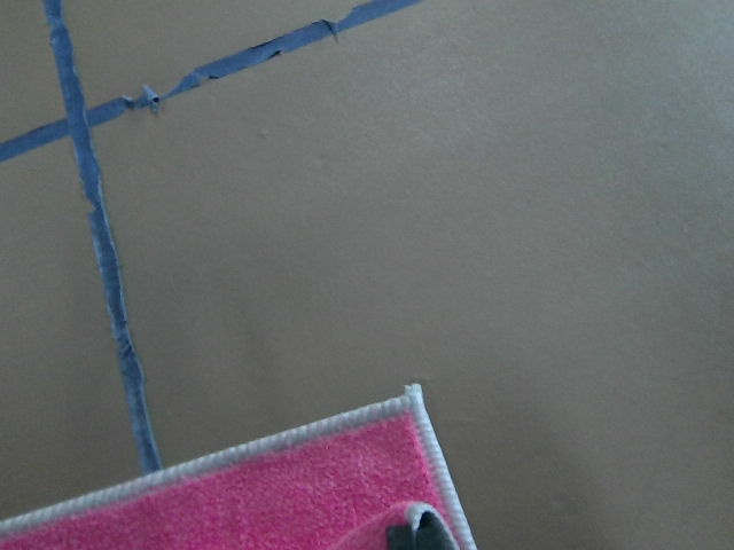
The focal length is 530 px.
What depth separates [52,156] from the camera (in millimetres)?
248

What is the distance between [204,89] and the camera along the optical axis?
0.250 m

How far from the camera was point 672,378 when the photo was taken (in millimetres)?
194

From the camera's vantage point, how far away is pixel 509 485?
0.623ft

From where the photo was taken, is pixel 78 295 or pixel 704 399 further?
pixel 78 295

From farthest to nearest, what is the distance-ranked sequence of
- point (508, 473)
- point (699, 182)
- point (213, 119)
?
1. point (213, 119)
2. point (699, 182)
3. point (508, 473)

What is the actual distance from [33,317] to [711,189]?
0.939 feet

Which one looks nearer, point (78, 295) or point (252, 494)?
point (252, 494)

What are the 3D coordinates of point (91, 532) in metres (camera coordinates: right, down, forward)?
(-0.103, 0.096, 0.196)

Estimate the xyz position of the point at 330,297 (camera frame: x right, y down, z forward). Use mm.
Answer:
(-15, 10, 215)

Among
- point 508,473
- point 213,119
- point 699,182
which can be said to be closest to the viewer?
point 508,473

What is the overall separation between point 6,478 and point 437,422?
17.0cm

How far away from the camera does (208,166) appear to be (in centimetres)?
23.8

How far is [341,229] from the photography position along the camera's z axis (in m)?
0.223

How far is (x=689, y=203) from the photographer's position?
21.2cm

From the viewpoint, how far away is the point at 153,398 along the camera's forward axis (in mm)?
210

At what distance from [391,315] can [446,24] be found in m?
0.140

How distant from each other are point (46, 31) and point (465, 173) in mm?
225

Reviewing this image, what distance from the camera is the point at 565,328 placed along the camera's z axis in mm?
203

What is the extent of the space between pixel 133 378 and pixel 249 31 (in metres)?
0.169

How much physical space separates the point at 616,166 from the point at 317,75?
13.8cm

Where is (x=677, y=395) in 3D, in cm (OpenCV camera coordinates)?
(11.2, 4.5, 19.3)

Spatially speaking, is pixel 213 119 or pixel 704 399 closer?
pixel 704 399
